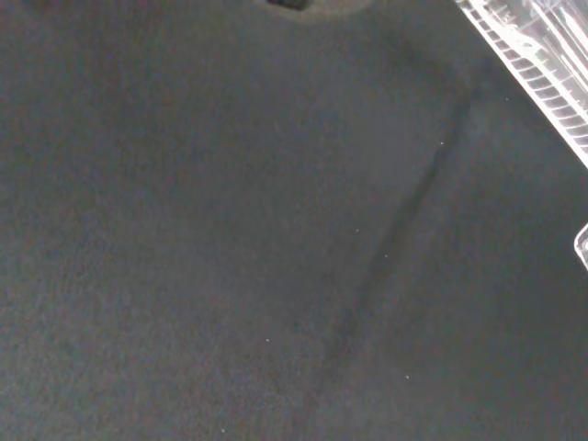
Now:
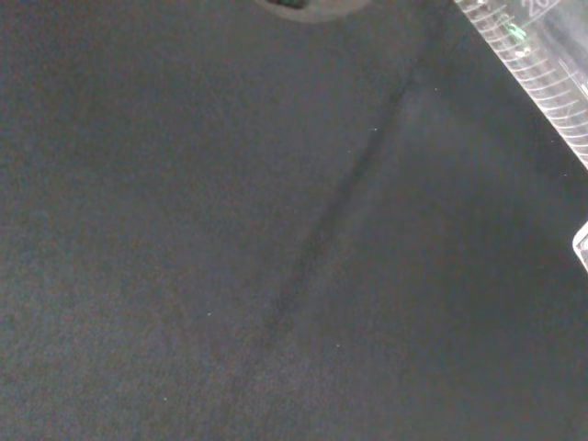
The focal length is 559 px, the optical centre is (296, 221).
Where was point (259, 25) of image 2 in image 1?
[317, 39]
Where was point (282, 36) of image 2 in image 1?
[340, 50]
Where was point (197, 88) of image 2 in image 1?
[254, 106]
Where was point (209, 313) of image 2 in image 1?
[267, 339]
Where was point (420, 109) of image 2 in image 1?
[489, 121]
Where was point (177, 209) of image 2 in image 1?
[235, 230]
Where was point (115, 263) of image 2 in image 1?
[172, 285]
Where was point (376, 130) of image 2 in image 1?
[442, 144]
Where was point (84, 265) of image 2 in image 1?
[142, 288]
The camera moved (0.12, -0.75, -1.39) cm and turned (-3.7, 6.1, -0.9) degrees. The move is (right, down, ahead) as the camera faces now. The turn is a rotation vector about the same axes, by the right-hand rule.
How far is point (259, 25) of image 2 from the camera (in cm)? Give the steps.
In image 1: (317, 39)
Lens distortion: small
Without the rotation = (317, 39) rotated by (3.7, -6.1, 0.9) degrees = (260, -2)
Disparity in y = -2 - 25 = -27 px
Pixels from centre = -2 - 221 = -223 px
Depth = (focal length · move down - pixels from centre · move ahead) / disparity = (559 · (-0.75) - (-223) · (-1.39)) / (-27) = (-419.25 - 309.97) / (-27) = -729.22 / (-27) = 27.0 cm
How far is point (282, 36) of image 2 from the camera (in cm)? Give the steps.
In image 1: (340, 50)
Lens distortion: small
Without the rotation = (340, 50) rotated by (3.7, -6.1, 0.9) degrees = (284, 10)
Disparity in y = 10 - 36 = -26 px
Pixels from centre = 10 - 221 = -211 px
Depth = (focal length · move down - pixels from centre · move ahead) / disparity = (559 · (-0.75) - (-211) · (-1.39)) / (-26) = (-419.25 - 293.29) / (-26) = -712.54 / (-26) = 27.4 cm
